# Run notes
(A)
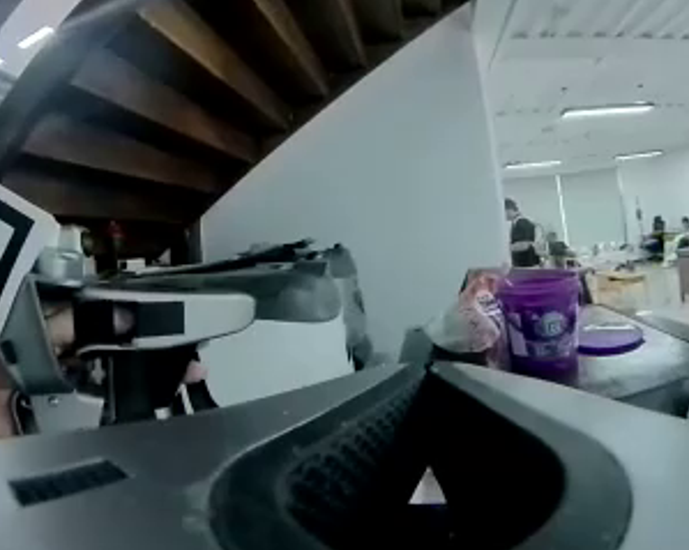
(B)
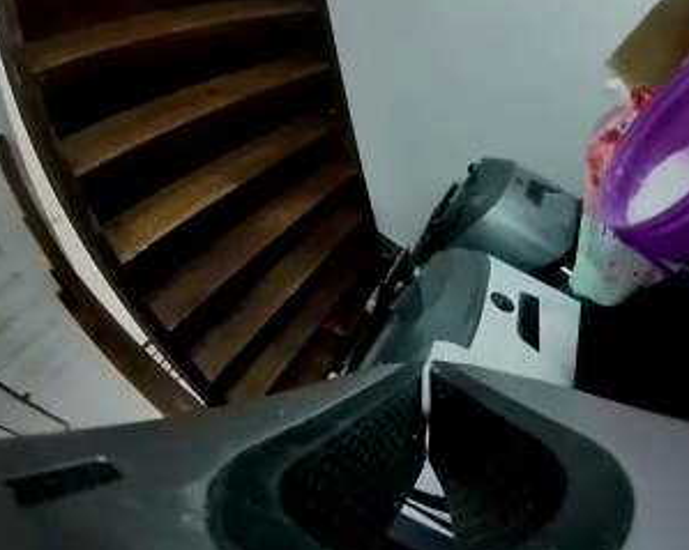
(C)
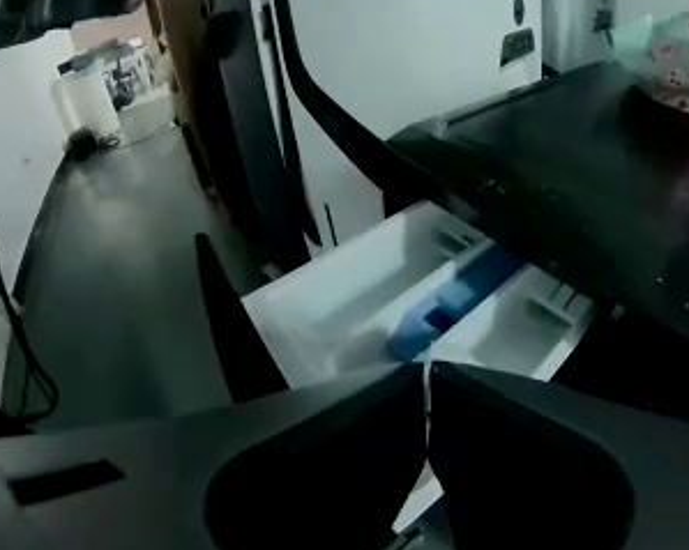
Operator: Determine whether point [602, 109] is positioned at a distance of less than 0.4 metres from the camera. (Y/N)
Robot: Y
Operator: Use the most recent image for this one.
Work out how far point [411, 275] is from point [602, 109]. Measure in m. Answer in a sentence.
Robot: The straight-line distance between point [411, 275] and point [602, 109] is 0.25 metres.
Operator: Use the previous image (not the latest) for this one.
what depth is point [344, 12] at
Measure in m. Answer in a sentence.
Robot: From where the picture was taken, point [344, 12] is about 1.31 metres away.
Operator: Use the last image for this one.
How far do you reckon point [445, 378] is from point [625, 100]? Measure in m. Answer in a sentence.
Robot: A straight line from point [445, 378] to point [625, 100] would be 0.38 metres long.
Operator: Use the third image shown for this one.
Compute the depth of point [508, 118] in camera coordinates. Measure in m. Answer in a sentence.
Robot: Looking through the camera, point [508, 118] is about 0.26 metres away.
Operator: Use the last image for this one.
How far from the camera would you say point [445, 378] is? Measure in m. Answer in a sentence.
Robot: By my estimate, point [445, 378] is 0.10 metres from the camera.
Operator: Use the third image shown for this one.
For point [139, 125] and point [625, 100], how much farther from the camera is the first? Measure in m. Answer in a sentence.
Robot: The front-to-back separation from point [625, 100] back to point [139, 125] is 3.20 metres.
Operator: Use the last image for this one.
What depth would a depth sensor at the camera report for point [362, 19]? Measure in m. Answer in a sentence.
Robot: Measured from the camera, point [362, 19] is 0.39 metres away.
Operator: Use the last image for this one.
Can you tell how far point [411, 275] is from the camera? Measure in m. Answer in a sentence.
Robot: The picture puts point [411, 275] at a depth of 0.29 metres.
